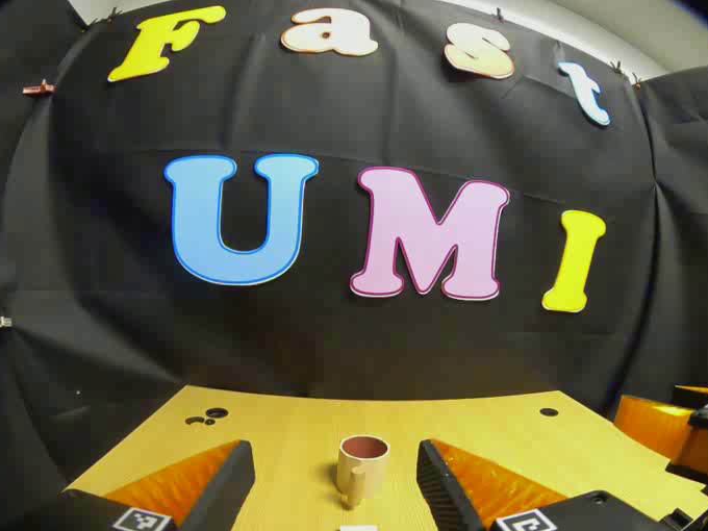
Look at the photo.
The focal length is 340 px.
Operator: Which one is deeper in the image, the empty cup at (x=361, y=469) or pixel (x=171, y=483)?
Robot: the empty cup at (x=361, y=469)
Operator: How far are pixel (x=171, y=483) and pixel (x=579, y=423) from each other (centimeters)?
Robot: ~87.0cm
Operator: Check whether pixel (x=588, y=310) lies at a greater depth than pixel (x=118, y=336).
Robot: yes
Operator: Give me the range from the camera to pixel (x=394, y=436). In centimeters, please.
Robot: ~58.2cm
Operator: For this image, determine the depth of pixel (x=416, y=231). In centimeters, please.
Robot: ~70.5cm
